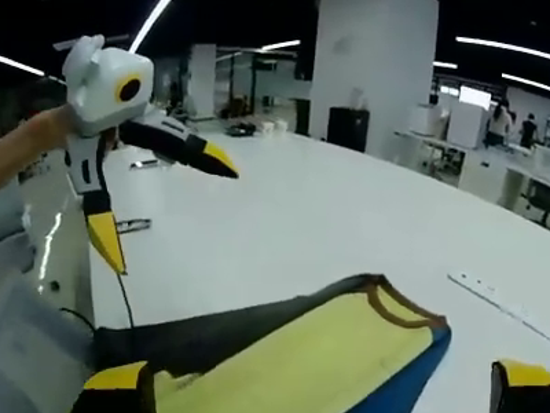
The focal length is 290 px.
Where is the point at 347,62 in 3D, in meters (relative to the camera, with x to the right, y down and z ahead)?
(0.726, -1.605, 2.864)

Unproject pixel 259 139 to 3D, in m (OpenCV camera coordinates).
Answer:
(-0.092, -0.365, 1.568)

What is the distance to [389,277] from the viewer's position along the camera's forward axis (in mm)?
470

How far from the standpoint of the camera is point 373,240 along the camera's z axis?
1.927ft

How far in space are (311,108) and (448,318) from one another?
3.384 meters

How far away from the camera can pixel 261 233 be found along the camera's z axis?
612 millimetres

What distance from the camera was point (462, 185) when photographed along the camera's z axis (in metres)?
2.022

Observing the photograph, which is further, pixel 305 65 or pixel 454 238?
pixel 305 65

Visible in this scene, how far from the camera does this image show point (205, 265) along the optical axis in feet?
1.653

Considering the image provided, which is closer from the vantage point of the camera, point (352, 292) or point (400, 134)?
point (352, 292)

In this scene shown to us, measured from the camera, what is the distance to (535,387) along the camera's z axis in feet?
0.169

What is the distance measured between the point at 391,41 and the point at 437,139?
47.36 inches

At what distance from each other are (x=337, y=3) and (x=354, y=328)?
3.574 m

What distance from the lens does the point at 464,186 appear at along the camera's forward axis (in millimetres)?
2016

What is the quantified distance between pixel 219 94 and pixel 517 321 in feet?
20.945

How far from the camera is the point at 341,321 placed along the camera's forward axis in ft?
1.203

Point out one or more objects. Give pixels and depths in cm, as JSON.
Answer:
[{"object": "strip", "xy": [505, 299], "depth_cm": 38.7}, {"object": "garment", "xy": [285, 391], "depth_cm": 26.8}]

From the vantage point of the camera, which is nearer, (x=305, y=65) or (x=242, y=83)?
(x=305, y=65)
